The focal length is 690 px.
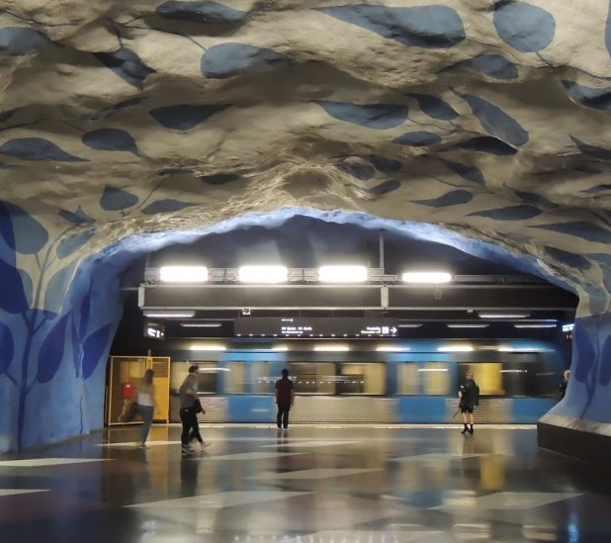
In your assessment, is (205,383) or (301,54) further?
(205,383)

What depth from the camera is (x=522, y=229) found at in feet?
38.8

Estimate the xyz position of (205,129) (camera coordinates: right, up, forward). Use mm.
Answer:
(-1240, 1757, 8550)

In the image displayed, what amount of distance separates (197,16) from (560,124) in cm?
392

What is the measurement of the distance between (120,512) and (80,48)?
4274mm

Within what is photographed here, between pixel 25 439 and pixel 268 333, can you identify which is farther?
pixel 268 333

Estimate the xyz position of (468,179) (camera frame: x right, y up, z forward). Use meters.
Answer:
(2.37, 1.34, 10.21)

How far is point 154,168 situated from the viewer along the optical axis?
9787 millimetres

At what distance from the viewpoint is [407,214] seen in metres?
12.2

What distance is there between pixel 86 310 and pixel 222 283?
3287 millimetres

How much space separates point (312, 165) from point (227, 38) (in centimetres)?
426

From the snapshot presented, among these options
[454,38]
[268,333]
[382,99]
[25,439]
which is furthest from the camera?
[268,333]

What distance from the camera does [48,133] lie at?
8.29m

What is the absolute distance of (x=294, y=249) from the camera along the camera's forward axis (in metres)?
17.1

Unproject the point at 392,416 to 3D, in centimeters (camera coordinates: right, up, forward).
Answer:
(241, -406, 1944)

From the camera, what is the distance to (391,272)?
16.5 m

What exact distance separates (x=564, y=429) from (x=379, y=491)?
20.1 feet

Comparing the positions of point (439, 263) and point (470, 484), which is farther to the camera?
point (439, 263)

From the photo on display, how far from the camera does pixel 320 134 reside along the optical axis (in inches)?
351

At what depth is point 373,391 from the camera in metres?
19.5

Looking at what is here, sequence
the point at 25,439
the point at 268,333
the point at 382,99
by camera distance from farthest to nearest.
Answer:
the point at 268,333
the point at 25,439
the point at 382,99

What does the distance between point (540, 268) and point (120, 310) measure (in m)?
10.2

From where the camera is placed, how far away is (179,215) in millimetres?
12600
